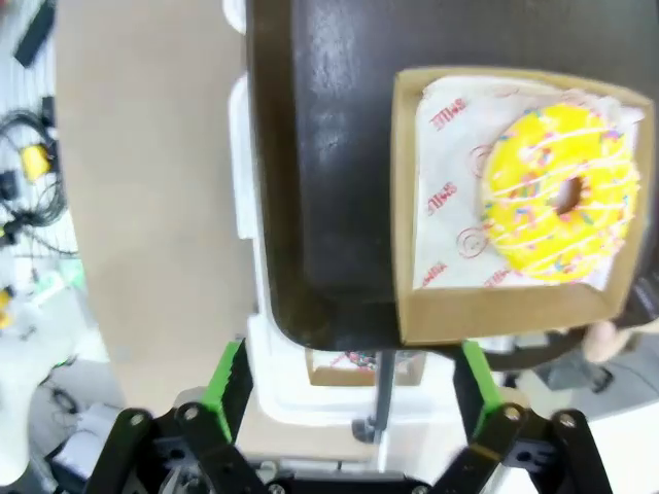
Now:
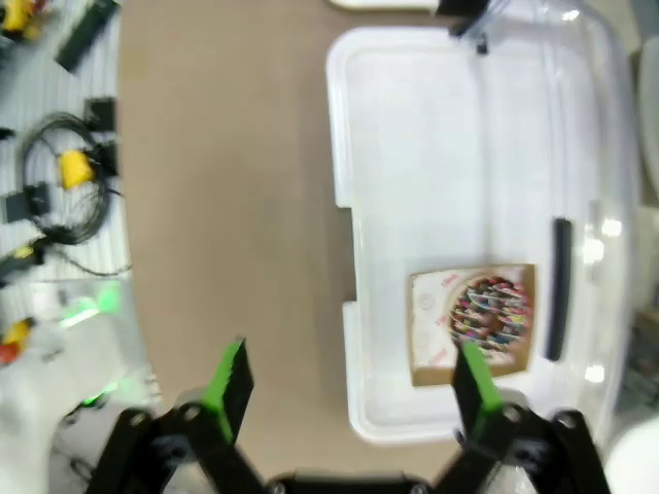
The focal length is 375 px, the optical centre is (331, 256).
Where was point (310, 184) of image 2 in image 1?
[220, 211]
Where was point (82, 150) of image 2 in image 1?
[41, 145]
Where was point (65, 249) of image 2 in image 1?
[33, 230]
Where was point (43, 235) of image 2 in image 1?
[13, 218]
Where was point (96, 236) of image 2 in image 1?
[58, 219]
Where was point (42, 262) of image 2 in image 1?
[14, 242]
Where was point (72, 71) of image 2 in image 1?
[29, 67]
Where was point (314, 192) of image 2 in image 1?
[224, 218]
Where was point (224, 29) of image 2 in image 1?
[144, 56]
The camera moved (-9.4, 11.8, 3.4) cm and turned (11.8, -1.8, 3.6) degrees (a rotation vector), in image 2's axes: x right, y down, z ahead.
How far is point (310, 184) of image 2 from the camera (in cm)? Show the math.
Match in image 1: (220, 211)
Lens distortion: small
Without the rotation = (220, 211) rotated by (-11.8, 1.8, -3.6) degrees = (233, 295)
Shift in y = 295 - 184 = 111 px
Pixels from centre = 295 - 256 = 39 px
Depth = (focal length * move down - pixels from centre * move ahead) / shift = (375 * 11.8 - 39 * 3.4) / 111 = (4425 - 132.6) / 111 = 4292.4 / 111 = 38.7 cm
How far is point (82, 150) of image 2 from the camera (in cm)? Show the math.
Match in image 1: (41, 145)
Lens distortion: too large to triangulate
Estimated depth ≈ 50.7 cm
